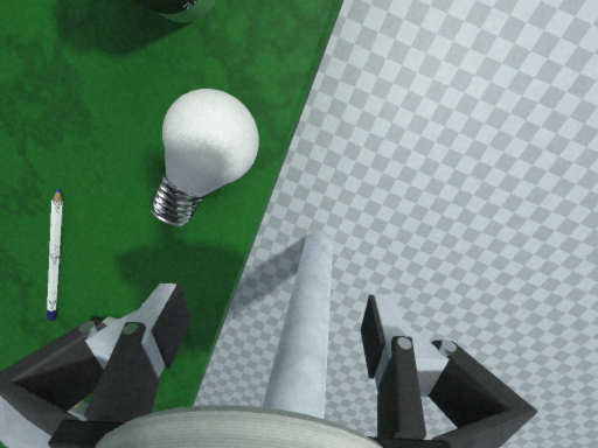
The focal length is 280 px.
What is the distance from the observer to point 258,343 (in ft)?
3.64

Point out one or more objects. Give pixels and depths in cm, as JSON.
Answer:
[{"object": "bulb", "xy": [202, 151], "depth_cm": 13.3}, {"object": "pencil", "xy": [55, 254], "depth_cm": 22.8}]

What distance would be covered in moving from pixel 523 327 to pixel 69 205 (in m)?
1.22

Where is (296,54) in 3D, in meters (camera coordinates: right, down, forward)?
(-0.002, -0.096, 0.156)

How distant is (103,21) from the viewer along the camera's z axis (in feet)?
0.54

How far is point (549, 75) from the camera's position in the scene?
0.66 meters

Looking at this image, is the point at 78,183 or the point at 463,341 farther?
the point at 463,341

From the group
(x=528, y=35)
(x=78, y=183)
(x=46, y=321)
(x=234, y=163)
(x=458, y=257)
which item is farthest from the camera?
(x=458, y=257)

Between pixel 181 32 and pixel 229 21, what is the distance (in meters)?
0.03

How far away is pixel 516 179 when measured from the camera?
0.76m

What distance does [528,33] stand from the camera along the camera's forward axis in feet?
2.09

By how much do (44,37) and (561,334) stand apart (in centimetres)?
135.0

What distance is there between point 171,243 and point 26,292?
16.7cm

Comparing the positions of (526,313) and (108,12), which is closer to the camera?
(108,12)

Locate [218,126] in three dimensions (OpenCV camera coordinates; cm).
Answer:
(-3.8, -4.6, 13.2)

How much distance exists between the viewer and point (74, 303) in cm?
25.5

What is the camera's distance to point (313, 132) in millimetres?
781

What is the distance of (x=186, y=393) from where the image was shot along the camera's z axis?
0.923ft
